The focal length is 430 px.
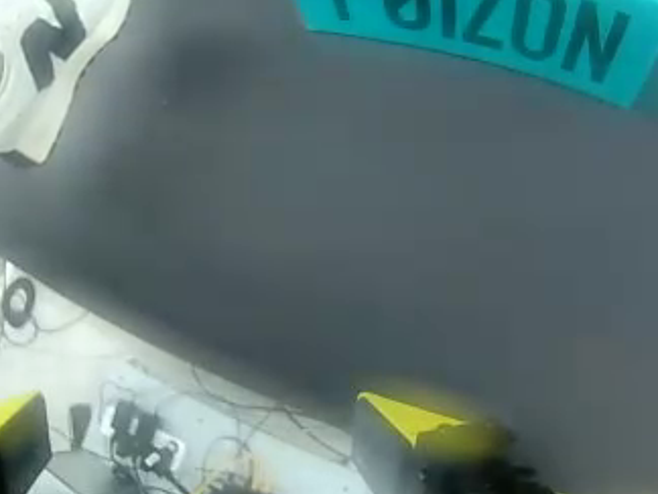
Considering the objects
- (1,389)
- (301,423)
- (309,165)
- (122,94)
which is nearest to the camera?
(309,165)

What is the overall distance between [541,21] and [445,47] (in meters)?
0.122

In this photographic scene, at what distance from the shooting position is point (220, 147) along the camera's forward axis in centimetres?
45.6

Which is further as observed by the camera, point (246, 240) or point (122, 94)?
point (122, 94)

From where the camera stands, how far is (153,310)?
0.419 metres

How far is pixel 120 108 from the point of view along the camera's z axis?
1.655 ft

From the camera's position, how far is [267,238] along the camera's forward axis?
0.417m

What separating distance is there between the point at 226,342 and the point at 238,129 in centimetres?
23.2

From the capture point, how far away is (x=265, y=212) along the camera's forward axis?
0.425 m

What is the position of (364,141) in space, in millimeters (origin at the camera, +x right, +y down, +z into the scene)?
(39, -105, 427)

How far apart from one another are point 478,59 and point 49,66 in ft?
1.453

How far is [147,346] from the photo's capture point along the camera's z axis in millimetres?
1188

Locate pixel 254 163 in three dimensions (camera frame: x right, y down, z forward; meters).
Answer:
(-0.077, -0.088, 0.443)

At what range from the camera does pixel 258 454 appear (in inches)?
38.36

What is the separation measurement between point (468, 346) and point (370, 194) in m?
0.168

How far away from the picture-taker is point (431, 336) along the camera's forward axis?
0.368m

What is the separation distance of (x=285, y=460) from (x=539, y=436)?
2.574 ft

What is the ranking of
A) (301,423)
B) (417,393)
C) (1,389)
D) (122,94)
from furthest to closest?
1. (1,389)
2. (301,423)
3. (122,94)
4. (417,393)

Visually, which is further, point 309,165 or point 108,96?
point 108,96

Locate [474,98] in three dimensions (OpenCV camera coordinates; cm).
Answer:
(16.2, -15.1, 41.9)

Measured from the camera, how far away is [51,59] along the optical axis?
31.3 centimetres

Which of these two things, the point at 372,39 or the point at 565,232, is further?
the point at 372,39

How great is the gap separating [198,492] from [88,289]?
0.777m
